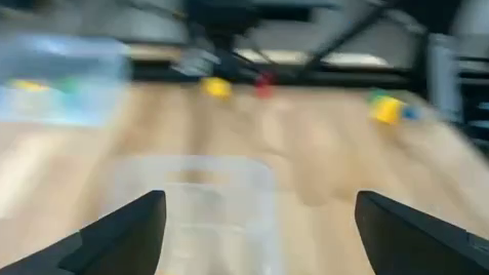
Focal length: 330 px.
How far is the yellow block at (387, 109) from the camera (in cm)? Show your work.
Real size ≈ 4.3 cm
Edges: (373, 105), (400, 114)
Size in pixels = √((400 - 373)² + (114 - 105)²) = 28 px
Depth = focal length · real size / size in pixels = 330 · 4.3 / 28 = 50.7 cm
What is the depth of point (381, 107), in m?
0.520
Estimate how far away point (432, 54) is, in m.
0.564
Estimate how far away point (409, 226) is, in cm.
7.9
